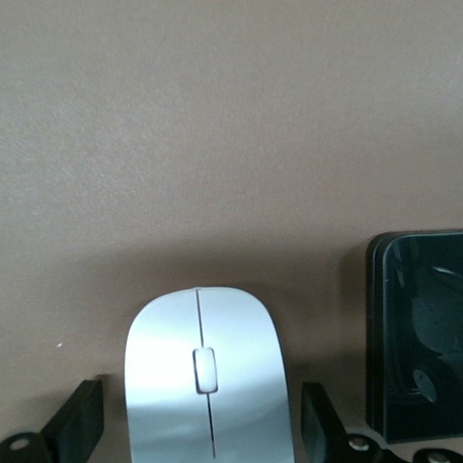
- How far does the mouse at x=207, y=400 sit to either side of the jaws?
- Right by 3 mm
